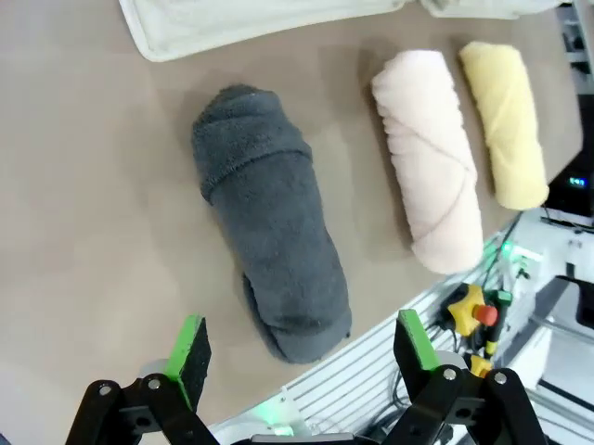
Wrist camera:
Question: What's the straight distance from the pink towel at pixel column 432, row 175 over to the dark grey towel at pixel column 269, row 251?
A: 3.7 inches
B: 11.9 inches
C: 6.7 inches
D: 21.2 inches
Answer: C

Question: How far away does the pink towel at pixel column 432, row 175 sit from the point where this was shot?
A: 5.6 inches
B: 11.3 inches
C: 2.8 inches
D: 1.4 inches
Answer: B

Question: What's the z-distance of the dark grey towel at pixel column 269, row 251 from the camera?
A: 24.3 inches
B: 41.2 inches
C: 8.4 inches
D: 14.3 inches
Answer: C

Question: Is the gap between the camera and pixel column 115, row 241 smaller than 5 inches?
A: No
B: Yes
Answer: A

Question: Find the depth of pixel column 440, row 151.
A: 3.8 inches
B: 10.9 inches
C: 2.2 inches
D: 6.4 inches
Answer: B

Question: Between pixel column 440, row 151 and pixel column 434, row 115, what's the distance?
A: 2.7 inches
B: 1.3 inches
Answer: B

